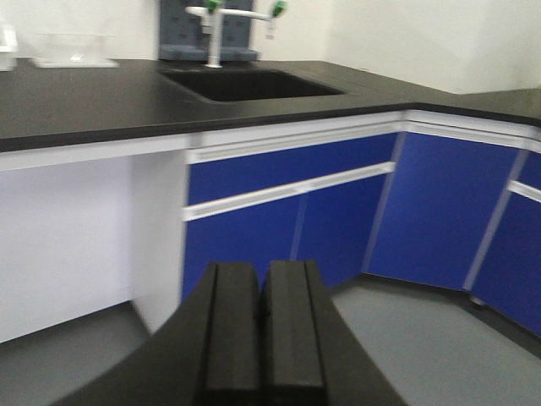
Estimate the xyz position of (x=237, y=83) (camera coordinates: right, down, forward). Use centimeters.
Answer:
(-7.9, -36.8, 151.5)

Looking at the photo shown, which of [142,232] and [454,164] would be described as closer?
[142,232]

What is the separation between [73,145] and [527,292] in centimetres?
146.2

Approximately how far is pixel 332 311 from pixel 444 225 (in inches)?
61.15

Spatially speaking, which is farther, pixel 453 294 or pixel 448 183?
pixel 453 294

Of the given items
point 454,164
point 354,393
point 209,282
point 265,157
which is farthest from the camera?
point 454,164

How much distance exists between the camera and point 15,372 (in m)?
1.145

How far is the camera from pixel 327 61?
78.09 inches

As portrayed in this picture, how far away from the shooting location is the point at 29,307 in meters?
1.214

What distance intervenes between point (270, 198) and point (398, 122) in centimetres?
54.7

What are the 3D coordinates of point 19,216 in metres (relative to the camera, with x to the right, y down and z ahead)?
(-0.620, 0.080, 1.100)

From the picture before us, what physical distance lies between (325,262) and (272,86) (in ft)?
2.257

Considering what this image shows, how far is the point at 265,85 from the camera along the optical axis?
1.590m

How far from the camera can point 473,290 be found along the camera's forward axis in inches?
61.68

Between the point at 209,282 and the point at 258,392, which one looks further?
the point at 209,282

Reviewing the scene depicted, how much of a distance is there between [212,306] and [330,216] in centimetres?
126.3

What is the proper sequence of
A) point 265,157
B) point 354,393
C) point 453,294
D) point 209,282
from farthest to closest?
1. point 453,294
2. point 265,157
3. point 209,282
4. point 354,393

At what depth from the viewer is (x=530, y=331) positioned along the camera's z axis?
4.694 feet

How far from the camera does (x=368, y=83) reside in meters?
1.556

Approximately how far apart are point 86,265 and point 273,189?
0.624 m

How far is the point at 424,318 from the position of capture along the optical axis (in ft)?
4.966

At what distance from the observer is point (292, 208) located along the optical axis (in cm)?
120.1

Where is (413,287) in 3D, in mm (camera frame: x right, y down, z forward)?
(616, 406, 1673)
